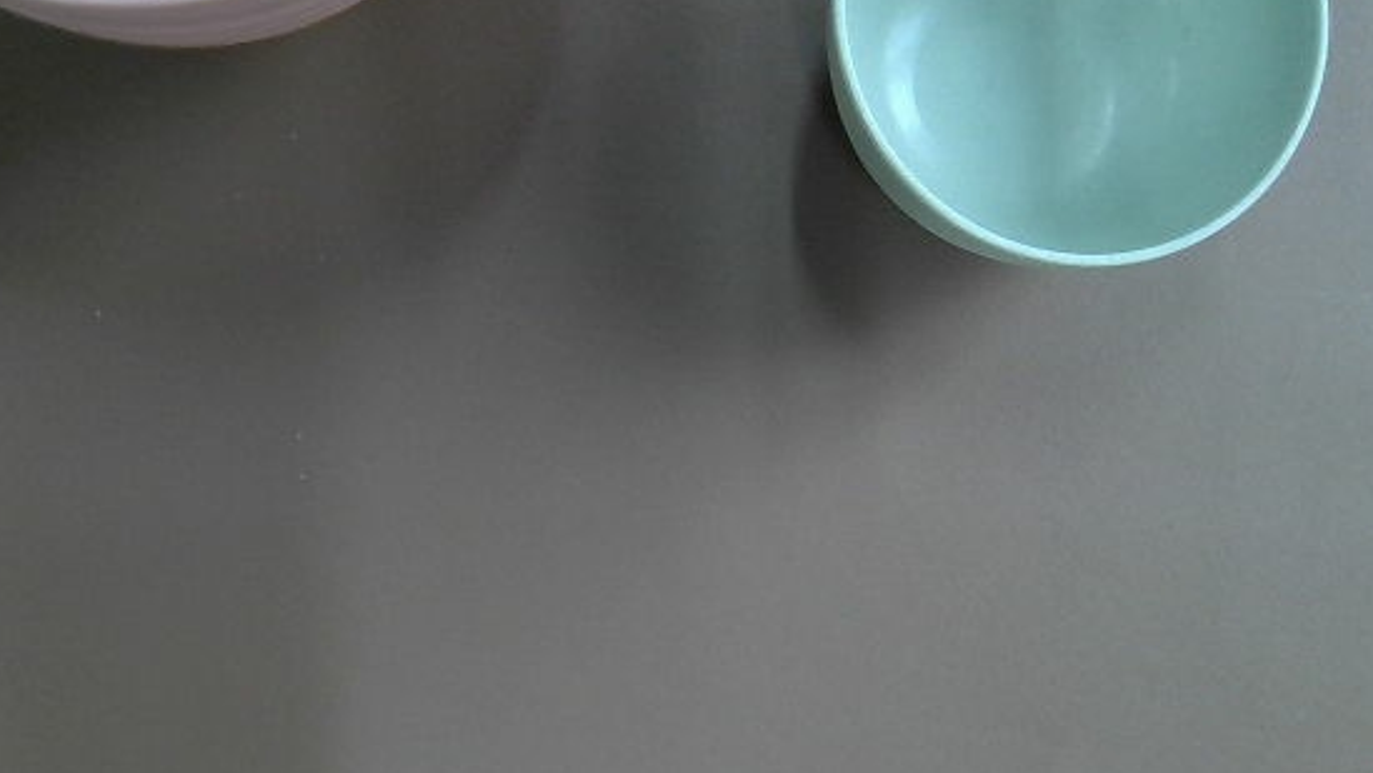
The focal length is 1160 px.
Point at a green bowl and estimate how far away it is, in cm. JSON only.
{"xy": [1064, 93], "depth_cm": 34.8}
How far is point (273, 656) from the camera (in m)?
0.34
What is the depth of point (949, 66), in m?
0.35
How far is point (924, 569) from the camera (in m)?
0.35
